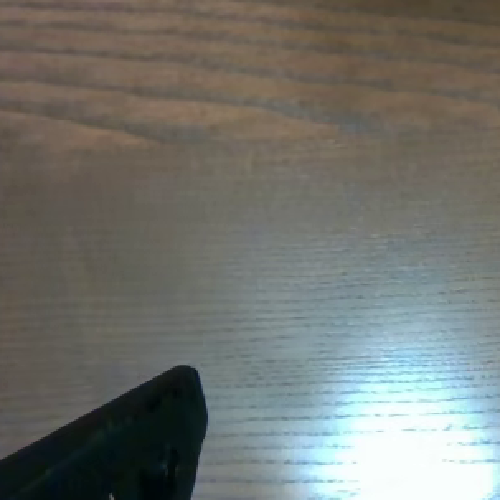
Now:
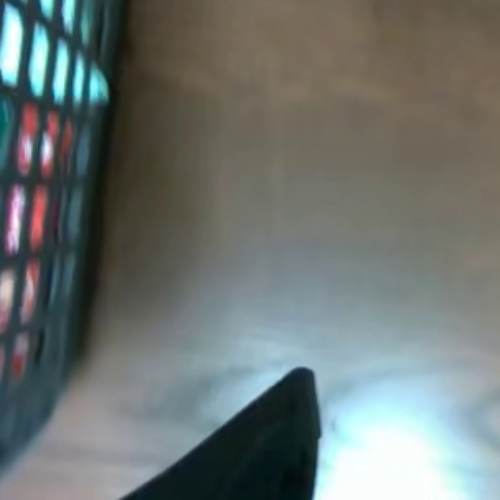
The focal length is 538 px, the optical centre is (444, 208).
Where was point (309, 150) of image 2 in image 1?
[118, 222]
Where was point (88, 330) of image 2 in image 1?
out of view
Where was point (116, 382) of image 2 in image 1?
out of view
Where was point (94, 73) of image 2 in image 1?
out of view
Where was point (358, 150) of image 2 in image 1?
[193, 210]
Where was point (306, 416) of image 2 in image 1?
on the gripper
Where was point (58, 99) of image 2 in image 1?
out of view
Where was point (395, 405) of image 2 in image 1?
out of view
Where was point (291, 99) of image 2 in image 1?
[73, 150]
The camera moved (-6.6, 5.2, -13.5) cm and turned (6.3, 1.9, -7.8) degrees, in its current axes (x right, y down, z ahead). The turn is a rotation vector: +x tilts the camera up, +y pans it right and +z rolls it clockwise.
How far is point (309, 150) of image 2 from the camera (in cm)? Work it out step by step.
Same point in image 1: (118, 222)
Lens distortion: small
Without the rotation = (118, 222) rotated by (-6.3, -1.9, 7.8) degrees = (89, 235)
Shift in x = 89 - 309 = -220 px
Pixels from centre = 89 - 444 = -355 px
Depth = (focal length * move right - pixels from centre * move ahead) / shift = (538 * (-6.6) - (-355) * (-13.5)) / (-220) = (-3550.8 - 4792.5) / (-220) = -8343.3 / (-220) = 37.9 cm
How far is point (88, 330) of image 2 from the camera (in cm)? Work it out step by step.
Same point in image 1: out of view, so can't triangulate
Estimated depth ~ 35.3 cm
